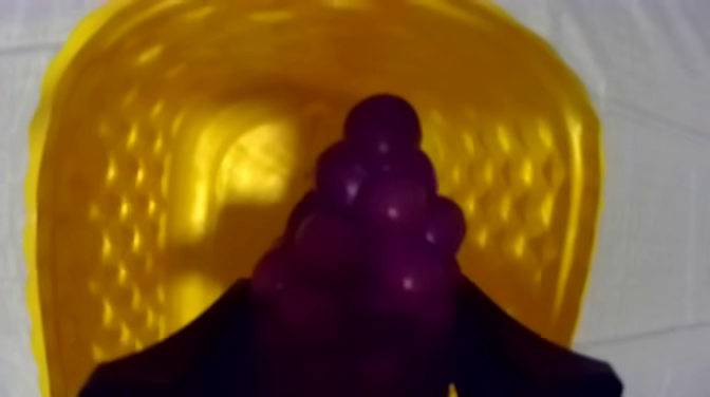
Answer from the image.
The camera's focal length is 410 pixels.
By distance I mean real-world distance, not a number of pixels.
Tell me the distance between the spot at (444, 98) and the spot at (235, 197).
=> Roughly 0.108 metres.
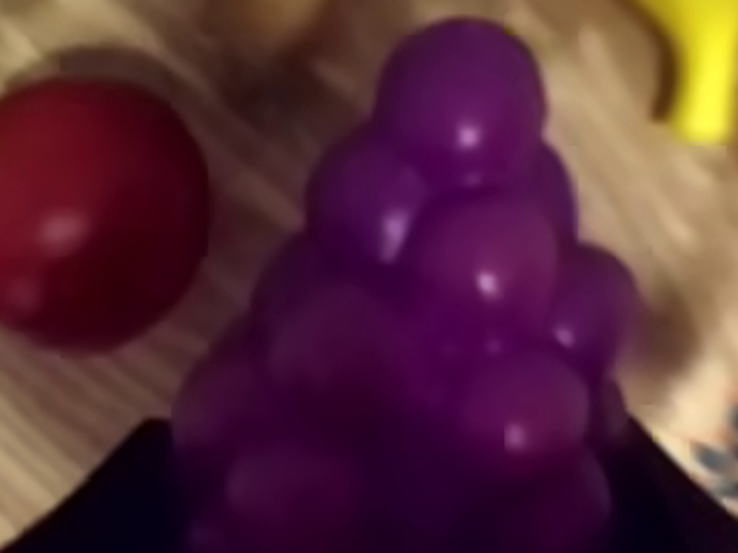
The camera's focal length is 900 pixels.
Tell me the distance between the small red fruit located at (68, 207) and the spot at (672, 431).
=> Roughly 0.122 metres.
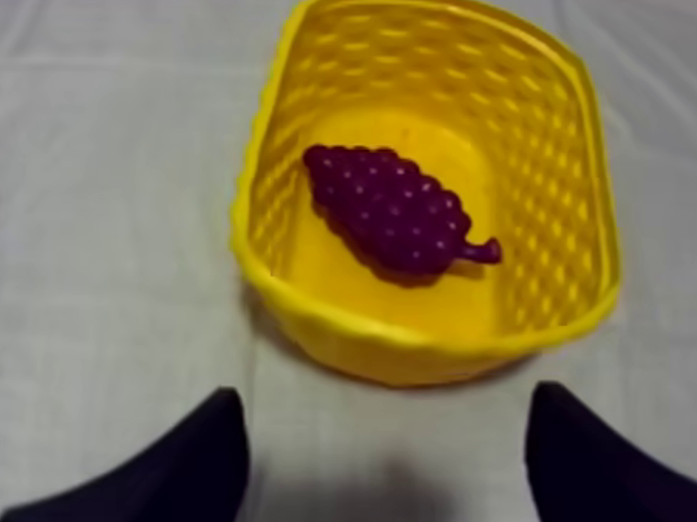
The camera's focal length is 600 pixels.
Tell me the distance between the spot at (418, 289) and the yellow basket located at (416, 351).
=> Roughly 0.126 metres.
